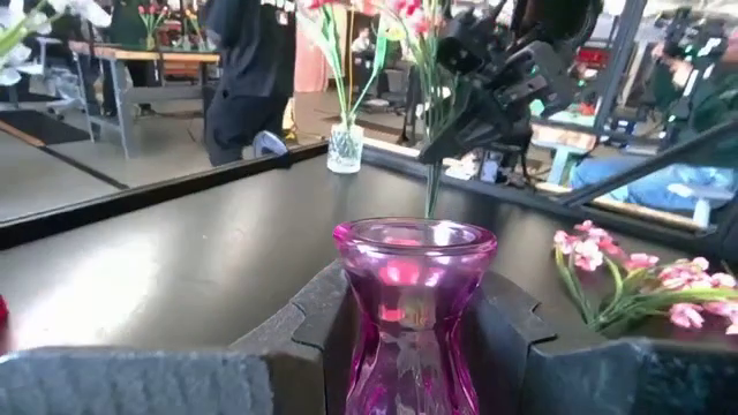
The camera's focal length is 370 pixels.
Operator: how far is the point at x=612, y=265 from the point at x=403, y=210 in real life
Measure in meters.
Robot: 0.29 meters
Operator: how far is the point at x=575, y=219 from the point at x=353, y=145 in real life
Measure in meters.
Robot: 0.42 meters
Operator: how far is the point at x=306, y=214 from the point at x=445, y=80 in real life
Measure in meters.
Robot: 0.27 meters
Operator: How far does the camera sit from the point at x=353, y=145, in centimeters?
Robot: 72 centimeters
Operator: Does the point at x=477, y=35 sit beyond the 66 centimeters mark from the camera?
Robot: No
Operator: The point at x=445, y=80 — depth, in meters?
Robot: 0.36 meters
